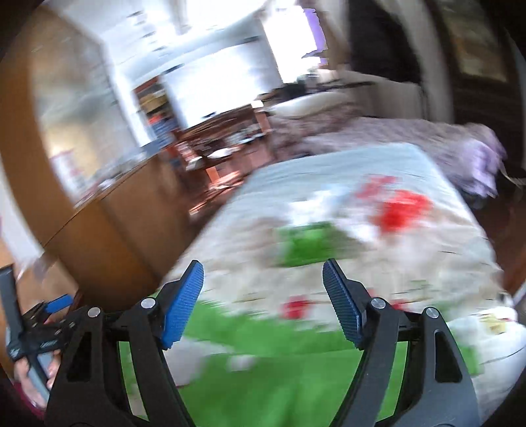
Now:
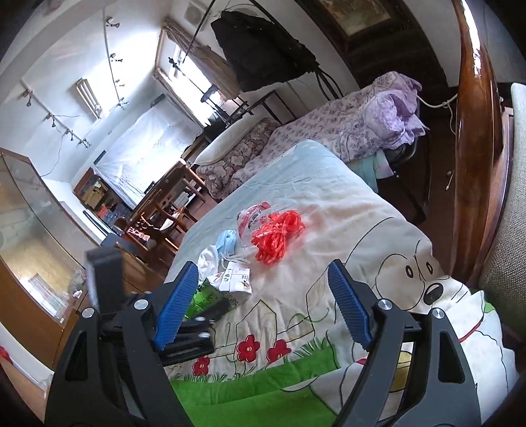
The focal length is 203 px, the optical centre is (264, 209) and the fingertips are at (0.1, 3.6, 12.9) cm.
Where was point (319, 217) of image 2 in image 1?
[437, 213]
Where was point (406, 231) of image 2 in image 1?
[491, 253]
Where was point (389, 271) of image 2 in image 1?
[476, 272]
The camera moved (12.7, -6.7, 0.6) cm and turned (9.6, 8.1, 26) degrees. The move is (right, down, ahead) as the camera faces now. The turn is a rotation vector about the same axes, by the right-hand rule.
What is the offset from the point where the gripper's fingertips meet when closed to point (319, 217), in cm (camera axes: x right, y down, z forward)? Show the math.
In image 1: (437, 213)
Lens distortion: too large to triangulate
Depth: about 23.9 cm
Right of the camera = (x - centre x) * depth / focal length = (319 - 264) * 23.9 / 203 = 6.5 cm
Down from the camera = (y - centre y) * depth / focal length = (217 - 209) * 23.9 / 203 = 0.9 cm
From the fingertips = (right, down, depth) - fingertips = (6.5, 0.9, 23.9) - (0.1, 3.6, 12.9) = (6.4, -2.7, 11.0) cm
Between the fingers? no
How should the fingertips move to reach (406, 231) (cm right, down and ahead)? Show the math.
In image 1: (491, 253)
Lens distortion: too large to triangulate
Depth: about 15.1 cm
Right of the camera: about 13.0 cm
Down from the camera: about 2.0 cm
From the fingertips = (right, down, depth) - fingertips = (13.0, 2.0, 15.1) - (0.1, 3.6, 12.9) = (12.9, -1.6, 2.2) cm
Between the fingers? no
